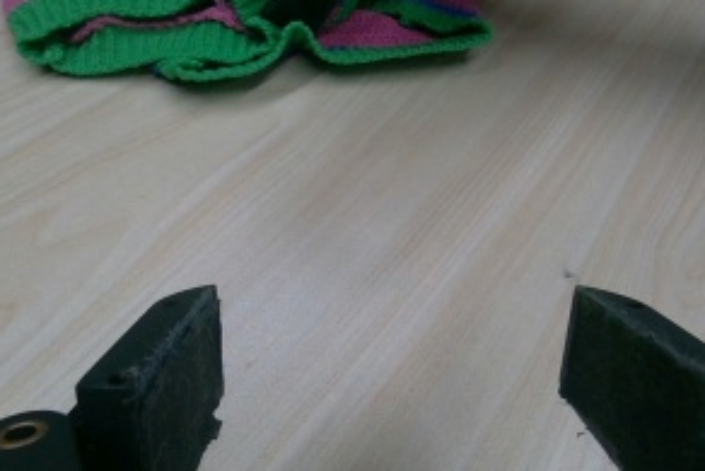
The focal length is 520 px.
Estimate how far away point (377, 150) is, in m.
0.202
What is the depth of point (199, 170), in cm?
18.7
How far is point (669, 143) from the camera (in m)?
0.222
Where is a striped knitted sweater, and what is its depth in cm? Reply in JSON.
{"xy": [199, 39], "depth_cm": 21.7}
